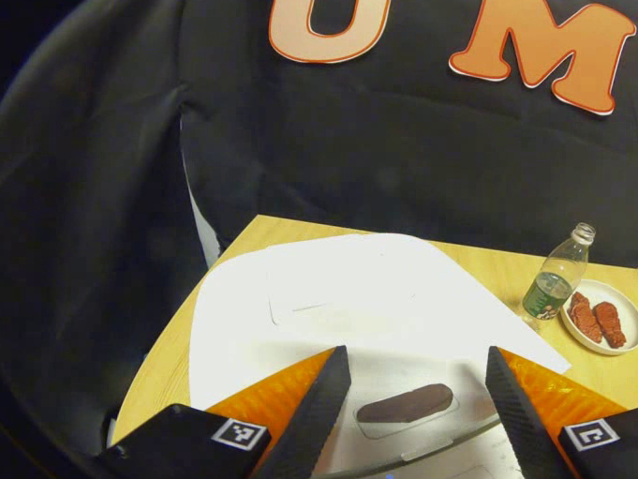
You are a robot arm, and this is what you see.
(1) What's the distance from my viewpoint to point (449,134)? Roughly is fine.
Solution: Point (449,134) lies at roughly 53 cm from the camera.
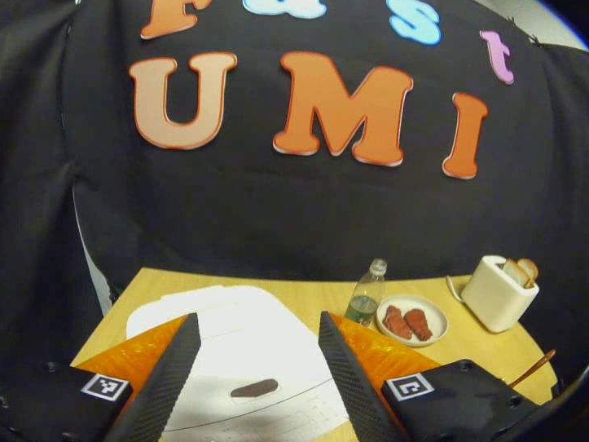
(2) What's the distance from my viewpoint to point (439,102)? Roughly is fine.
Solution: Point (439,102) lies at roughly 61 cm from the camera.
